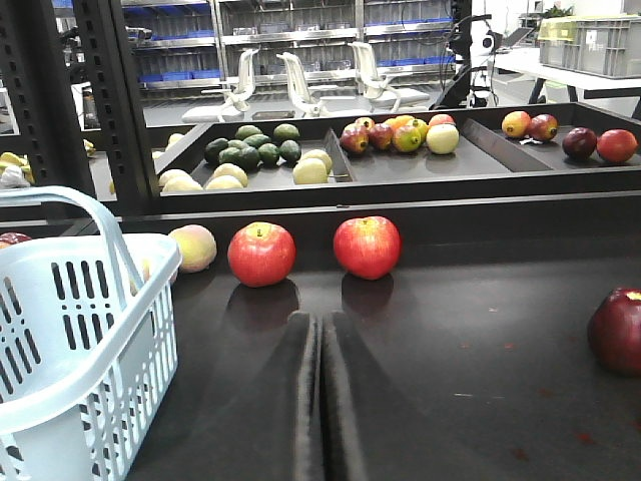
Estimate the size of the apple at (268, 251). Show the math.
Actual size ≈ 9.7 cm
Opposite edges: (228, 262), (294, 245)
Size in the image = √((294 - 228)² + (262 - 245)²) = 68 px
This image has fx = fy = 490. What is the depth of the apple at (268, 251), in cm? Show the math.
Depth = focal length · actual size / size in the image = 490 · 9.7 / 68 = 69.9 cm
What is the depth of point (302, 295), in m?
0.699
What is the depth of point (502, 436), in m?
0.442
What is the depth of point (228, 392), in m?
0.519
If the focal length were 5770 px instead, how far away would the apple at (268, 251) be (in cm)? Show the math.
Depth = focal length · actual size / size in the image = 5770 · 9.7 / 68 = 823.1 cm
